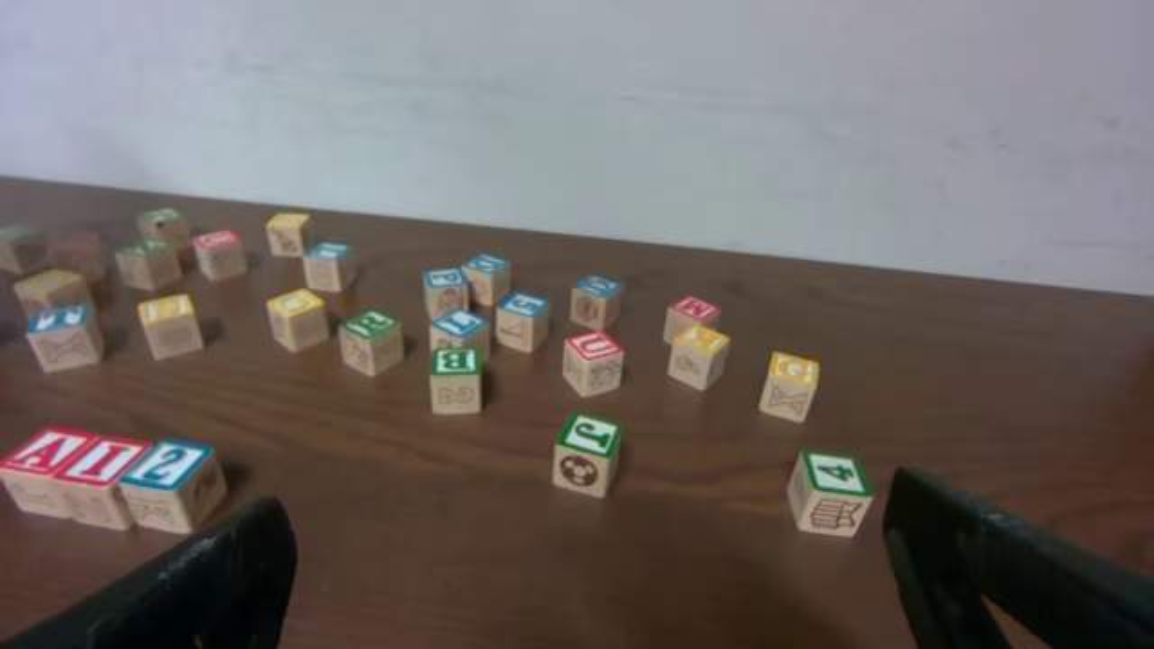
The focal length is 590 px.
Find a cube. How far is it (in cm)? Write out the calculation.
Position in the image: (832, 494)
Edges: (824, 532), (835, 455)
Size in pixels = √((835 - 824)² + (532 - 455)²) = 78 px
True size ≈ 4.0 cm
Distance = focal length · true size / size in pixels = 590 · 4.0 / 78 = 30.3 cm
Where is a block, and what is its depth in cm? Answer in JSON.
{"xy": [174, 487], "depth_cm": 26.7}
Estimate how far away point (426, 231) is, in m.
0.611
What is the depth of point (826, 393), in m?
0.415
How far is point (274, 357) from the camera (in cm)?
40.7
